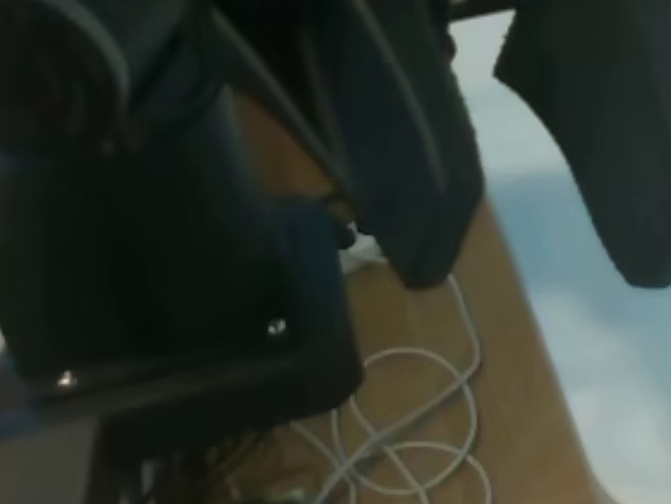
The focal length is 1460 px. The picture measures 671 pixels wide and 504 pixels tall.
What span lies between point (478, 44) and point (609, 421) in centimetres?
23.7

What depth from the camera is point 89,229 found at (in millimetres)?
492

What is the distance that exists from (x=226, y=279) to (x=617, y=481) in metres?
0.153

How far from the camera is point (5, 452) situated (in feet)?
1.686

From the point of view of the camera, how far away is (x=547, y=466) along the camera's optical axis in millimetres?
1304

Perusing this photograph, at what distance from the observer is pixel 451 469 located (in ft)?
4.335

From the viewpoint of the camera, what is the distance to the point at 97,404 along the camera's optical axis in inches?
20.68

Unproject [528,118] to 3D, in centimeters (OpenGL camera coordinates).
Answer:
(7.9, 5.5, -59.4)

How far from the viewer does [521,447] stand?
1326mm

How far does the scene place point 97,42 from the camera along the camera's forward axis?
0.430 meters

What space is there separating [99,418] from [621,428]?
18.0 cm

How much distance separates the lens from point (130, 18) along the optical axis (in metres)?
0.445

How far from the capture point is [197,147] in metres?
0.487

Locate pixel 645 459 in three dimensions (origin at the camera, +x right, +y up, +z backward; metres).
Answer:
(0.095, -0.064, -0.446)

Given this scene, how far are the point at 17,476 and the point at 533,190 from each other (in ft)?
0.680

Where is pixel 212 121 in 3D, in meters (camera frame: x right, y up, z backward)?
(-0.041, 0.043, -0.490)
